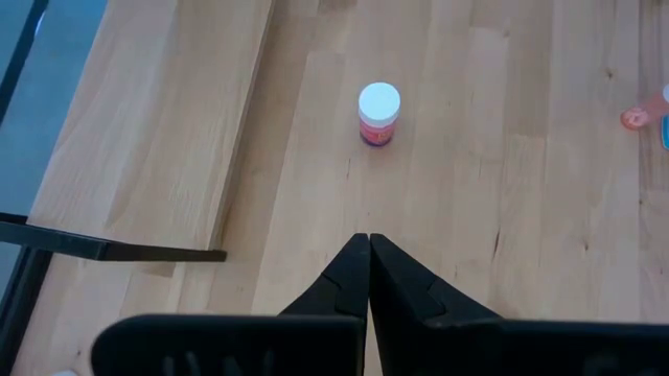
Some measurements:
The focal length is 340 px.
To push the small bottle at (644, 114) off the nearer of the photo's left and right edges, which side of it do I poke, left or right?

left

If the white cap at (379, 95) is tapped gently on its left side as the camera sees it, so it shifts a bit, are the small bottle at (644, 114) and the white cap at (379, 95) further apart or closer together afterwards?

closer together

